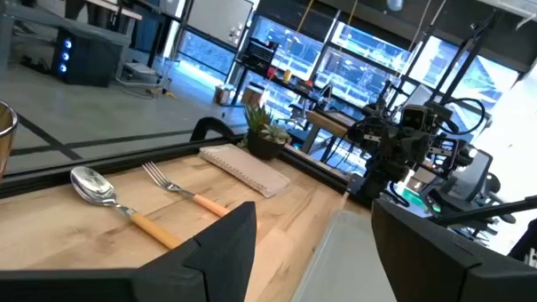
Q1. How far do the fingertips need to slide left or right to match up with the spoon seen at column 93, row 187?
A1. 245 mm left

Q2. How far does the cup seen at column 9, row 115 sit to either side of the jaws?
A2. 156 mm left

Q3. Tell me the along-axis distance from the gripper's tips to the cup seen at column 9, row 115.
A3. 52 mm

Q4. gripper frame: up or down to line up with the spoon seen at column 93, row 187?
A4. down

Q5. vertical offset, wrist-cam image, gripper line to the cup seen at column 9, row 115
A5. 28 mm up

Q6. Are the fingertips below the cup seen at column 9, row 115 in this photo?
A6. yes

